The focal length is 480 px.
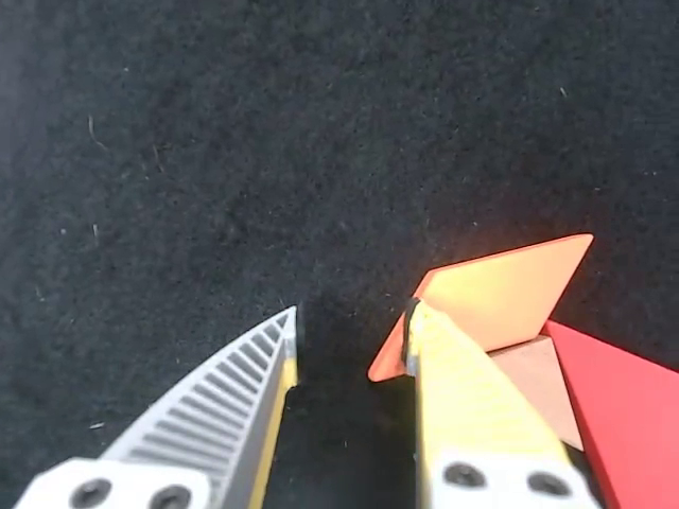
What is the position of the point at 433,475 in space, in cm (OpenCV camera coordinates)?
(1.6, 3.5, 7.4)

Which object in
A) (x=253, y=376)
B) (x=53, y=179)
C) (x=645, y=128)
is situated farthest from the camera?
(x=645, y=128)

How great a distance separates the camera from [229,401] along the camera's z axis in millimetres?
93

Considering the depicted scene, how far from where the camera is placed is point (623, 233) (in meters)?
0.147

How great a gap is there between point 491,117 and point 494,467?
0.101 m

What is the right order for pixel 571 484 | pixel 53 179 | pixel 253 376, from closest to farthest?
pixel 571 484 → pixel 253 376 → pixel 53 179

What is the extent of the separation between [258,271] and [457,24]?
91 millimetres

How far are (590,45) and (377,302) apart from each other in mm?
101

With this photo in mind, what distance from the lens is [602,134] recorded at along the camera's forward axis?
146mm

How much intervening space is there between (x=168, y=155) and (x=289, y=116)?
35 mm

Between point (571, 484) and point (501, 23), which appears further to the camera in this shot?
point (501, 23)

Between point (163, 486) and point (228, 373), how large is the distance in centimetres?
3.2

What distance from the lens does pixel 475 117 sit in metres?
0.141

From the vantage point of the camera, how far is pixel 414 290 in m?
0.139

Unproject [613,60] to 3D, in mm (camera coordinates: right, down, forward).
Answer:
(87, -57, 147)

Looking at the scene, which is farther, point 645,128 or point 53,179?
point 645,128

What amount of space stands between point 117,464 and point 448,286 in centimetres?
9.1

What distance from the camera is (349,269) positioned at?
0.448 ft

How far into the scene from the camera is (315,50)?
13.5 centimetres

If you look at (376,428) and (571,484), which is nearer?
(571,484)

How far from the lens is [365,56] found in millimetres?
137

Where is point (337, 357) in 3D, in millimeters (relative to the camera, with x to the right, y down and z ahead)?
(3, 31, 136)

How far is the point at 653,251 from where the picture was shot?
0.488 feet
